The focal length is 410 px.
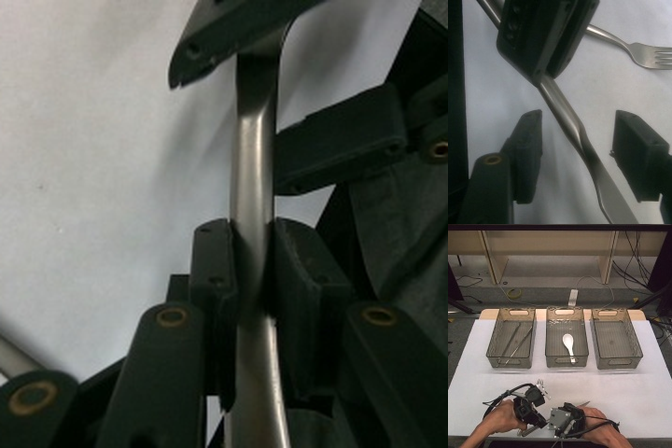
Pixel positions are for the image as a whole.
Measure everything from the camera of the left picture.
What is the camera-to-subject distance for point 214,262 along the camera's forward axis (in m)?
0.077

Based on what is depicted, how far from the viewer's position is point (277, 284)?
9.0 centimetres

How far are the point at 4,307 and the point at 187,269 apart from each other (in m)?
0.056

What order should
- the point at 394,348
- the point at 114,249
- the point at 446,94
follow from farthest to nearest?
the point at 114,249 → the point at 446,94 → the point at 394,348

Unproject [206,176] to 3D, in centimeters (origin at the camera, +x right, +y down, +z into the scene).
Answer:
(-0.6, -1.6, 13.8)

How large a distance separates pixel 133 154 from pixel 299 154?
0.053 meters

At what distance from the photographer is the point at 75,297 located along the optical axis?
0.124 m

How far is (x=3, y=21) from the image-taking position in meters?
0.117

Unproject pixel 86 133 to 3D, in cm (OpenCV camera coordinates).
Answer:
(-4.3, -2.8, 12.5)

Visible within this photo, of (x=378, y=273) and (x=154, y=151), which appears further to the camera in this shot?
(x=378, y=273)

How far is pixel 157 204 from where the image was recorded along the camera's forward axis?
13.2 cm

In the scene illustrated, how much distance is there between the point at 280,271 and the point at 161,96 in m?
0.077

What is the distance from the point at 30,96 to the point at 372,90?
0.099 m

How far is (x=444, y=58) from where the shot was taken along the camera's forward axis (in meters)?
0.254

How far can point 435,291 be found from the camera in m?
0.225

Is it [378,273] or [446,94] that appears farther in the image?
[378,273]

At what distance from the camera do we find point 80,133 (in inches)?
4.90
